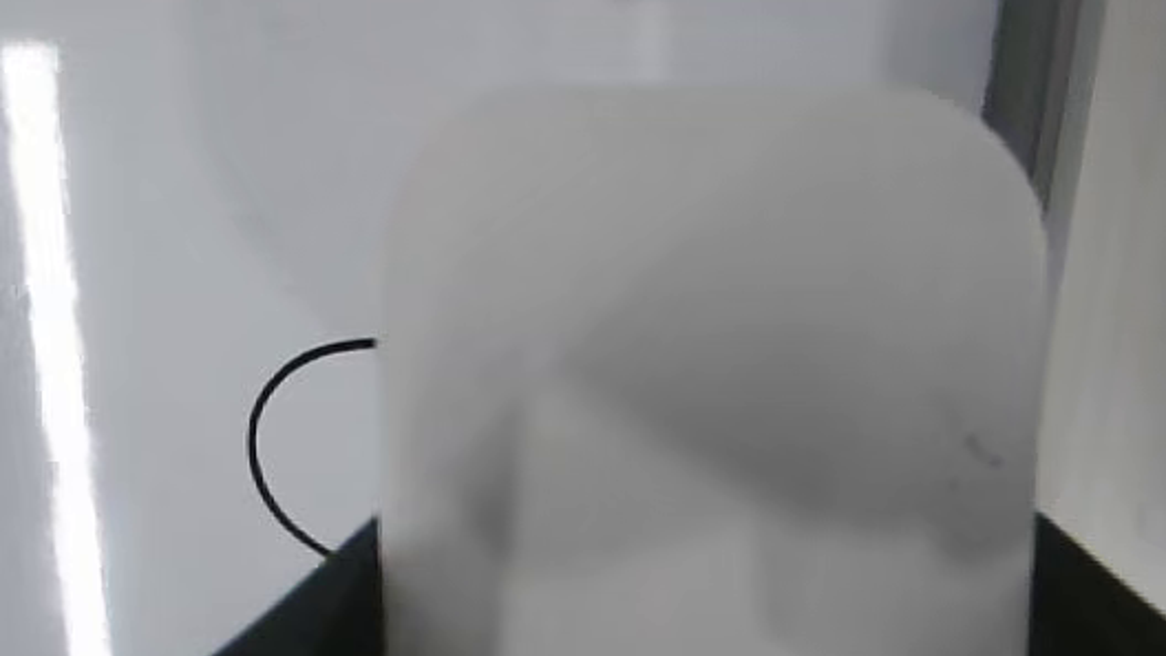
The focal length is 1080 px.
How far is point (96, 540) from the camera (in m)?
0.243
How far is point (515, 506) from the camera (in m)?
0.099
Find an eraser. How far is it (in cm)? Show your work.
Pixel: (707, 502)
Edges: (382, 504), (1031, 506)
Size in the image = √((1031 - 382)² + (506 - 504)²) = 649 px
Real size ≈ 6.0 cm
Distance = focal length × real size / size in the image = 1080 × 6.0 / 649 = 10.0 cm
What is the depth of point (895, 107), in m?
0.096
